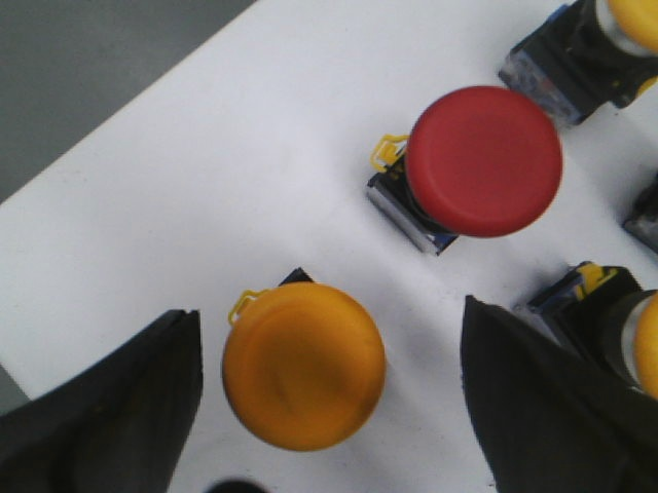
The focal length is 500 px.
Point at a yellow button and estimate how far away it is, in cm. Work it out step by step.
Pixel: (304, 364)
Edges: (304, 282), (304, 450)
Size in pixels = 450 - 282 = 168 px
Actual size ≈ 3.8 cm
Depth = focal length × actual size / size in pixels = 500 × 3.8 / 168 = 11.3 cm
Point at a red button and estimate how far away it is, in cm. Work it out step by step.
Pixel: (483, 148)
Edges: (406, 161), (561, 161)
Size in pixels = 561 - 406 = 155 px
Actual size ≈ 3.7 cm
Depth = focal length × actual size / size in pixels = 500 × 3.7 / 155 = 11.9 cm
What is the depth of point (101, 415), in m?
0.071
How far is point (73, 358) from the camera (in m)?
0.186
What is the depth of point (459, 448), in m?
0.189
